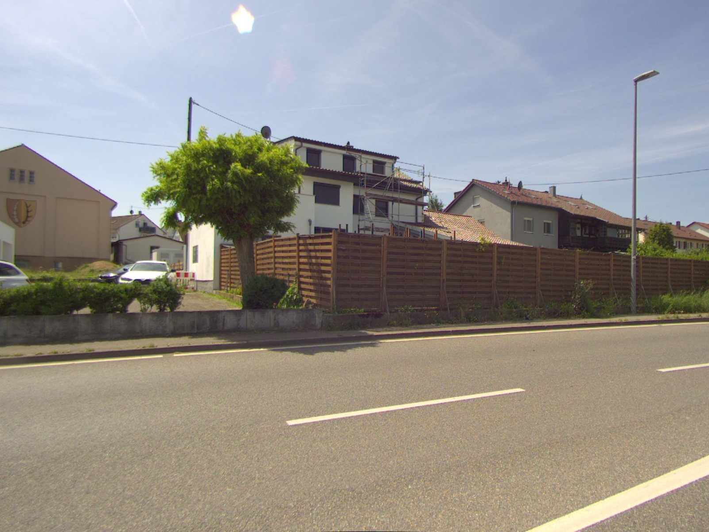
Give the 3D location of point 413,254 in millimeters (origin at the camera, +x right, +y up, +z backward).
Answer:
(1529, 292, -11272)

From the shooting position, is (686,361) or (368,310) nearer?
(686,361)

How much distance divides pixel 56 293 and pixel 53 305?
0.70ft

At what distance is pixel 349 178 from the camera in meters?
25.7

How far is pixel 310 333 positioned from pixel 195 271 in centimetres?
1621

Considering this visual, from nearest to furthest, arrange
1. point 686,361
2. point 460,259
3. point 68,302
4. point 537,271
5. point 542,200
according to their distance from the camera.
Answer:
point 686,361 < point 68,302 < point 460,259 < point 537,271 < point 542,200

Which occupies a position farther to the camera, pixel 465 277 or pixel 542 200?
pixel 542 200

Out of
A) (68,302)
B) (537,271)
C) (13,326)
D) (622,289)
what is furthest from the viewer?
(622,289)

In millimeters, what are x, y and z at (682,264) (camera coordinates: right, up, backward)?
(13695, 51, -17693)

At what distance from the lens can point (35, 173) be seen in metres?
45.6

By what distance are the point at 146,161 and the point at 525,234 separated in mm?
35922

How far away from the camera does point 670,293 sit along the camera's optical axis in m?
15.8

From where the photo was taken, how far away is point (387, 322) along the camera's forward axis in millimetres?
10355

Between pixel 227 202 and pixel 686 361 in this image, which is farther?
pixel 227 202

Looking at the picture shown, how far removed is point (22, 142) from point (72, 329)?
48076 mm

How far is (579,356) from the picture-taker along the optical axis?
295 inches

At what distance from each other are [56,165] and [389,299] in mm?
48934

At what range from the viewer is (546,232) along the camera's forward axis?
40.9 m

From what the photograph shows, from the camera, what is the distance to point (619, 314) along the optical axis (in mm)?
13338

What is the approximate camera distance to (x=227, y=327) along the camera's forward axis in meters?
9.30

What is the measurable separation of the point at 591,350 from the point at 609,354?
29 cm

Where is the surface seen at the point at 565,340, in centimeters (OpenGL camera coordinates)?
(443, -151, -898)

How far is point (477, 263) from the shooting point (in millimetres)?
12319
